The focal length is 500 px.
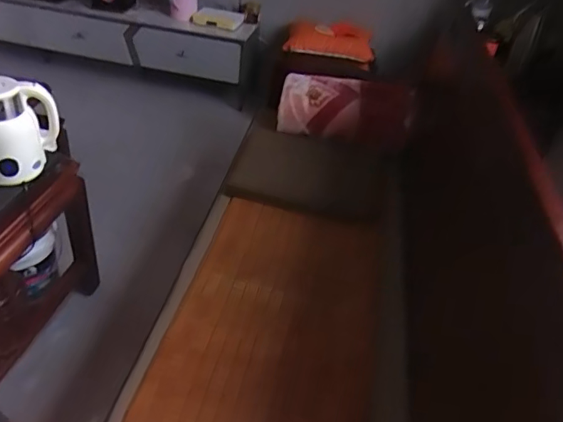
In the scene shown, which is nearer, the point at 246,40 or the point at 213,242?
the point at 213,242

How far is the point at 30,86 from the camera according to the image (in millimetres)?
1132

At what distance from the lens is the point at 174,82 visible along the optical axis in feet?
9.272

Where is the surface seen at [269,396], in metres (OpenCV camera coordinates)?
(-0.027, 0.406, 1.099)

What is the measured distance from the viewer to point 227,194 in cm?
153.1

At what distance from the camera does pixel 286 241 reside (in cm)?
165.6

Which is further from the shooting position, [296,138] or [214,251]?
[296,138]

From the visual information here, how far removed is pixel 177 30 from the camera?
8.619 ft

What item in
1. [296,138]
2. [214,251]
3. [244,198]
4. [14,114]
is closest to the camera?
[14,114]

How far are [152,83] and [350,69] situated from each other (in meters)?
1.108

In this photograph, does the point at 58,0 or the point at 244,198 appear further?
the point at 58,0

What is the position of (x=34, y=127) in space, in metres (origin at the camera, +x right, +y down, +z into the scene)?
(-0.581, -0.197, 1.162)

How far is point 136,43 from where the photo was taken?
2735 mm

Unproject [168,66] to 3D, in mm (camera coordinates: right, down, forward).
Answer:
(-635, -814, 2793)

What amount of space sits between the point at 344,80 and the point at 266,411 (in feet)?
4.229

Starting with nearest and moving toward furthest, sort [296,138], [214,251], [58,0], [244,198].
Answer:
[214,251]
[244,198]
[296,138]
[58,0]

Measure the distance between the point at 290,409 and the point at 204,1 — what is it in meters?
2.317

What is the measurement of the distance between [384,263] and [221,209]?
56.5 cm

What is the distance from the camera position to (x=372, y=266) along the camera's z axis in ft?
5.521

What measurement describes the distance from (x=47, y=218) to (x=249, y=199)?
607 mm

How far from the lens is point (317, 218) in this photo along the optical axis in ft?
5.378

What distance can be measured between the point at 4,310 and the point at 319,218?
95.2 cm

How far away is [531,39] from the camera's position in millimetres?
2405
